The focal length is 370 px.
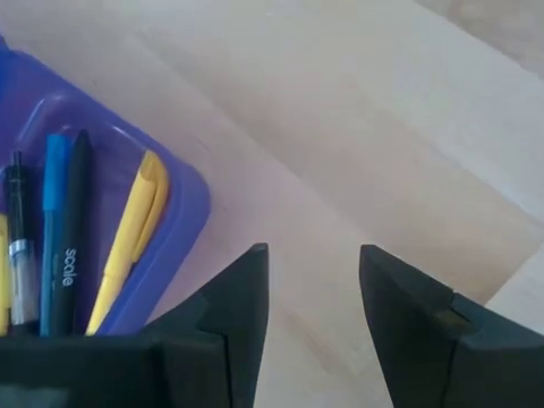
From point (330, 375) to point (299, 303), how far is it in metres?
0.032

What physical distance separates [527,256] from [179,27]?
0.194 meters

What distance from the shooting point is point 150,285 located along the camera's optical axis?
0.556 feet

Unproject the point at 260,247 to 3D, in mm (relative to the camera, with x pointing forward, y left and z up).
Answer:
(104, 3, -12)

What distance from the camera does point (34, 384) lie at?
37 millimetres

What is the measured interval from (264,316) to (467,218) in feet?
0.317

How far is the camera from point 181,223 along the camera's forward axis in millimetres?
166

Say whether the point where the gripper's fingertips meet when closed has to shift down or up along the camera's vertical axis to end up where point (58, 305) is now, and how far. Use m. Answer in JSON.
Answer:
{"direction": "down", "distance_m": 0.031}

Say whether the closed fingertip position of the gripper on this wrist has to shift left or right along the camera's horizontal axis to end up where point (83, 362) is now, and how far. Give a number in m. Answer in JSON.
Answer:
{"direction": "left", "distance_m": 0.032}

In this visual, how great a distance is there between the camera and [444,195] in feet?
0.484

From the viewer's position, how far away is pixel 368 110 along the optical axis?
6.36 inches

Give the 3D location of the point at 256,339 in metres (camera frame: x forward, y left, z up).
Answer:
(0.084, 0.003, -0.031)

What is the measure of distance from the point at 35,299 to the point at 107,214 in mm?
56

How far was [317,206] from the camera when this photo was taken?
0.163 m

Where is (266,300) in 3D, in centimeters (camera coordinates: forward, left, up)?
(9.6, 0.1, -2.5)

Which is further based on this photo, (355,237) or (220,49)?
(220,49)

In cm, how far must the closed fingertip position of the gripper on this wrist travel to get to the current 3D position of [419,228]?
6.2

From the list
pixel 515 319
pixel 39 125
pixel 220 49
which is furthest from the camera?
pixel 39 125

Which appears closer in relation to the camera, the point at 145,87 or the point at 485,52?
the point at 485,52

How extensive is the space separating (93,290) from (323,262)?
0.117m

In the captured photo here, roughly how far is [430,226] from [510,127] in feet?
0.164

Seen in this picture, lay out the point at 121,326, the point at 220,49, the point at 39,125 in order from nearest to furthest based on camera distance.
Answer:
1. the point at 121,326
2. the point at 220,49
3. the point at 39,125

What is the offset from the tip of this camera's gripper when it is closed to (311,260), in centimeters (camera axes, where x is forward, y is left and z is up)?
(5.2, -0.3, -0.5)

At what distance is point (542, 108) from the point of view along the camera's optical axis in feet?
0.462

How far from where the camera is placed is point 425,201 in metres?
0.150

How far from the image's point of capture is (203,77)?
18.9cm
